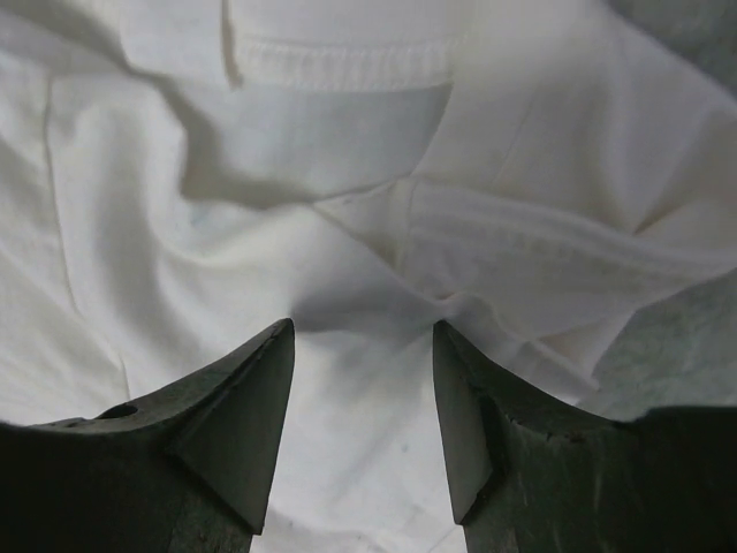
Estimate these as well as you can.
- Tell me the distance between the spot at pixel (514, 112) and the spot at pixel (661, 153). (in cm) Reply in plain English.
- roughly 3.9 centimeters
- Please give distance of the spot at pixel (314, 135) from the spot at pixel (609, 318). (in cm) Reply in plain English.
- About 10.5 centimeters, straight-line.
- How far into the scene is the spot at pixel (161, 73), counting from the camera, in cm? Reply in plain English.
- Estimated at 13.2 centimeters.
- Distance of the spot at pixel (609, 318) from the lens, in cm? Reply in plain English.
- Around 13.9 centimeters.
